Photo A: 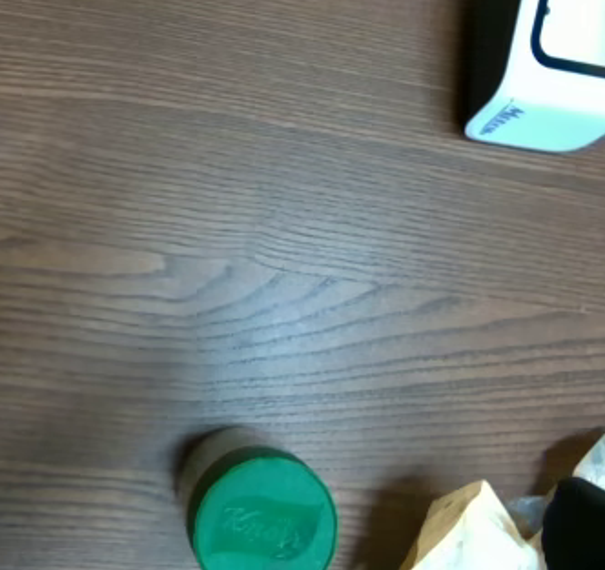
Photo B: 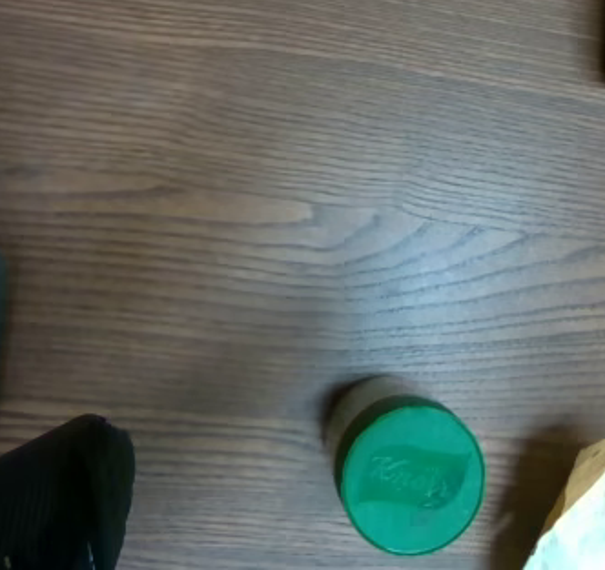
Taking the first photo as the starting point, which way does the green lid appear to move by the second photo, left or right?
right
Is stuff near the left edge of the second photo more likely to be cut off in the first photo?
yes
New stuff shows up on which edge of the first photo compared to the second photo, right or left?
right
